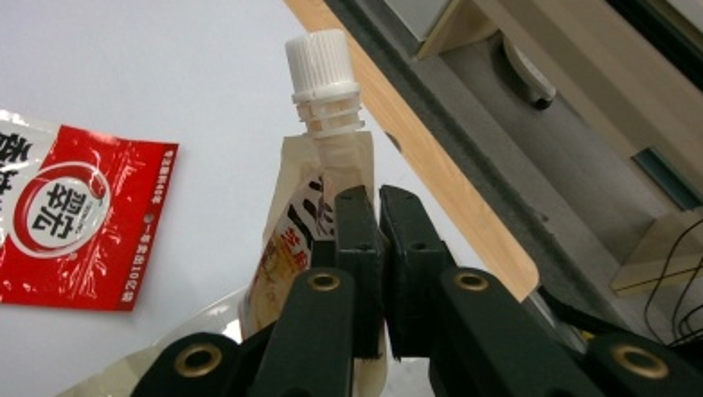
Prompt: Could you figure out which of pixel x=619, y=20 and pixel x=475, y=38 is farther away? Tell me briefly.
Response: For pixel x=619, y=20 versus pixel x=475, y=38, the deeper object is pixel x=475, y=38.

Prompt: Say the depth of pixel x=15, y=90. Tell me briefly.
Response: Looking through the camera, pixel x=15, y=90 is about 33.5 cm away.

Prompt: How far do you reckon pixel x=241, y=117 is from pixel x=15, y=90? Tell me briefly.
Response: In the real scene, pixel x=241, y=117 and pixel x=15, y=90 are separated by 19.9 cm, point to point.

